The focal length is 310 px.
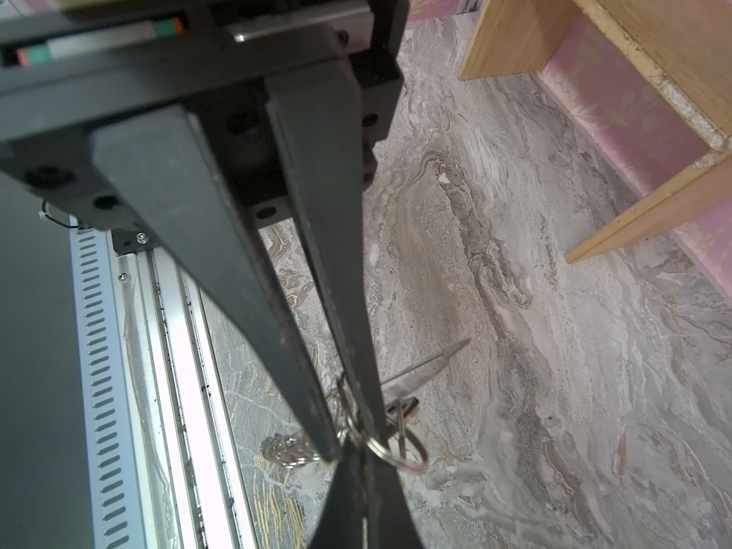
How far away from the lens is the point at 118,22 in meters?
0.06

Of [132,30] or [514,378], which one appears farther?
[514,378]

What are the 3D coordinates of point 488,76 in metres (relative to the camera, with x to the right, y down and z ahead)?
(0.246, -0.373, 0.619)

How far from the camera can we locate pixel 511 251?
18.31 inches

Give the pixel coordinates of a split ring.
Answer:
(381, 448)

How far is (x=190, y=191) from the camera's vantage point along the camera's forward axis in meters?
0.06

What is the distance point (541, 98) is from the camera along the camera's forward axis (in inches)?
24.21

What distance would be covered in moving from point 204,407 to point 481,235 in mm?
420

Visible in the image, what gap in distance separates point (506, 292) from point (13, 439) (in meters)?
0.57

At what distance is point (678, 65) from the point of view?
0.31 m

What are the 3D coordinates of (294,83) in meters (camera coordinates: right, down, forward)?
(-0.015, -0.038, 0.065)

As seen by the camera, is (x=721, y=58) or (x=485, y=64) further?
(x=485, y=64)

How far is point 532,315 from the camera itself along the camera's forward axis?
1.403 feet

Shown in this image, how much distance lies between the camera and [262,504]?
1.031 feet

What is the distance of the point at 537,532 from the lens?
33.2 centimetres

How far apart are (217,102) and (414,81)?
2.046 ft

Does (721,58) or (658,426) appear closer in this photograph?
(721,58)

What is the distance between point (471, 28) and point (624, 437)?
76.3cm
